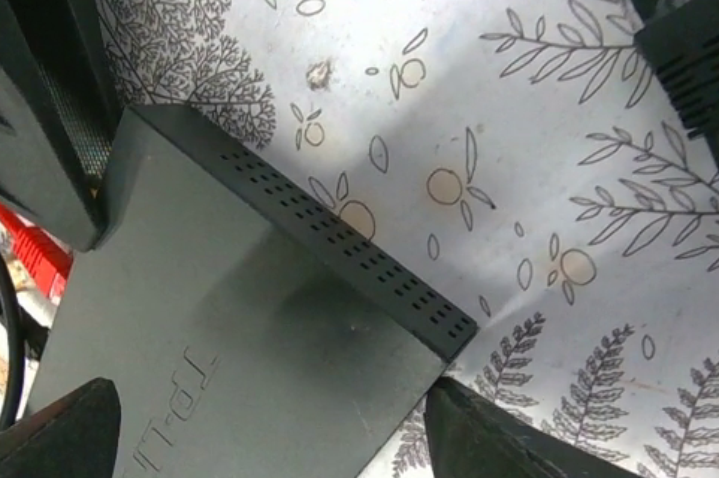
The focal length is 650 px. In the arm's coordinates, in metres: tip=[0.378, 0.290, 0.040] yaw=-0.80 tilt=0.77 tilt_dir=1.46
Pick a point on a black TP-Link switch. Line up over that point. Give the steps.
Black TP-Link switch: at (269, 339)
Where the gripper would land: (286, 378)
Error right in the picture ≈ -0.005 m
Error up in the picture ≈ 0.009 m
Picture right, in the arm's axes = (cos(yaw), sin(yaw)) = (cos(-0.80), sin(-0.80)) = (0.697, -0.717)
Picture up, in the arm's axes = (-sin(yaw), cos(yaw)) = (0.717, 0.697)
Move = error right × picture right + error up × picture up = -0.005 × (0.697, -0.717) + 0.009 × (0.717, 0.697) = (0.003, 0.010) m
Target = tip + move = (0.378, 0.290) + (0.003, 0.010) = (0.381, 0.300) m
Distance to move = √(0.003² + 0.010²) = 0.010 m
Lined up before the move (within 0.02 m)? 0.010 < 0.02, so yes
